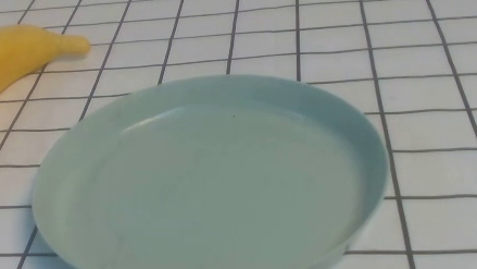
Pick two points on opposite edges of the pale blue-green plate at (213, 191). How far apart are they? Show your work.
True size ≈ 18.7 cm
Edges: (34, 213), (388, 169)
Apparent size = √((388 - 34)² + (213 - 169)²) = 357 px
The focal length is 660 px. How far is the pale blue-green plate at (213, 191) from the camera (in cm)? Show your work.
Distance = focal length × true size / apparent size = 660 × 18.7 / 357 = 34.6 cm
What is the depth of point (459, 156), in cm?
36.6
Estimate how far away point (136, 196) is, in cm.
37.4
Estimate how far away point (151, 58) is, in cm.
50.6
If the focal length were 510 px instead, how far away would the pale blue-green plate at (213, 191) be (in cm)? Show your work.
Distance = focal length × true size / apparent size = 510 × 18.7 / 357 = 26.7 cm
